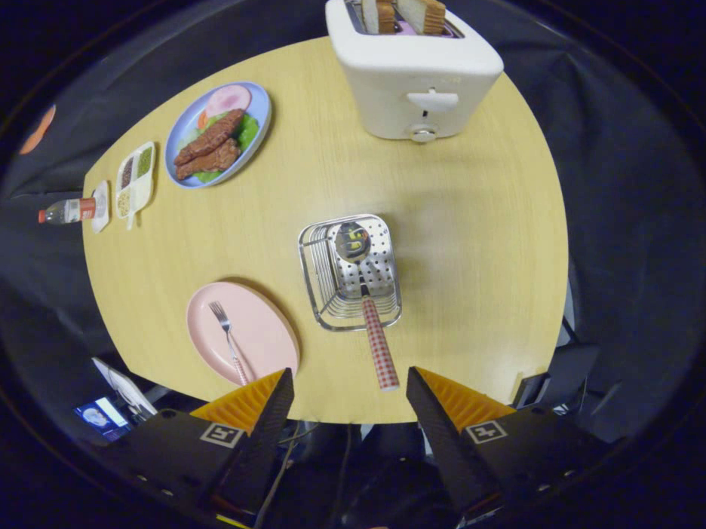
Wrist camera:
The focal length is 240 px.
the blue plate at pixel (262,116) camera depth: 25 centimeters
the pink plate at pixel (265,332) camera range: 31 centimeters
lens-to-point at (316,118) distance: 26 centimeters
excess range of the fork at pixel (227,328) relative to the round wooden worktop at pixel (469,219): 7 centimeters
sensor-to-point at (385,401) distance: 32 centimeters
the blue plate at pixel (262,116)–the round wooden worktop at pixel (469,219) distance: 31 centimeters
